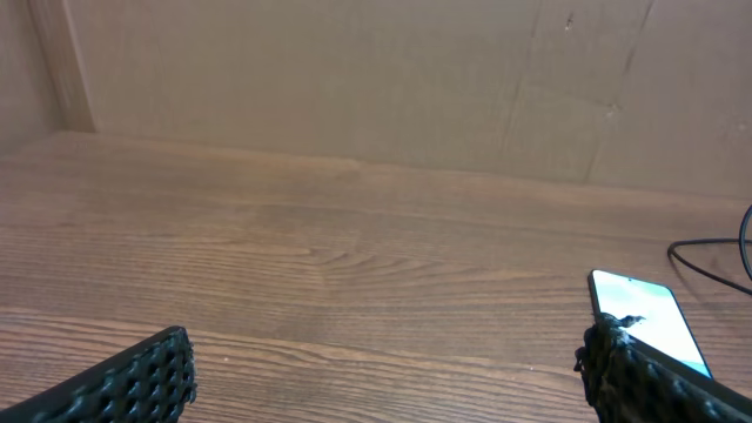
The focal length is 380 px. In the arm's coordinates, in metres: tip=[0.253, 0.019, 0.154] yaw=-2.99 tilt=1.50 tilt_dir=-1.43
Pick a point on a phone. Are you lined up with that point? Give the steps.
Phone: pixel (625, 295)
Going straight down, the gripper lands: below the image
Error right in the image ~ 0.258 m
Error up in the image ~ 0.212 m
Image right, in the arm's axes = (cos(yaw), sin(yaw)) = (cos(-2.99), sin(-2.99)) = (-0.989, -0.151)
Image up, in the arm's axes = (-sin(yaw), cos(yaw)) = (0.151, -0.989)
Move = error right * image right + error up * image up = 0.258 * (-0.989, -0.151) + 0.212 * (0.151, -0.989) = (-0.223, -0.249) m
New position = tip + move = (0.253, 0.019) + (-0.223, -0.249) = (0.030, -0.230) m
Length of the move = sqrt((-0.223)**2 + (-0.249)**2) = 0.334 m
Lined up (within 0.02 m)? 0.334 >= 0.02, so no
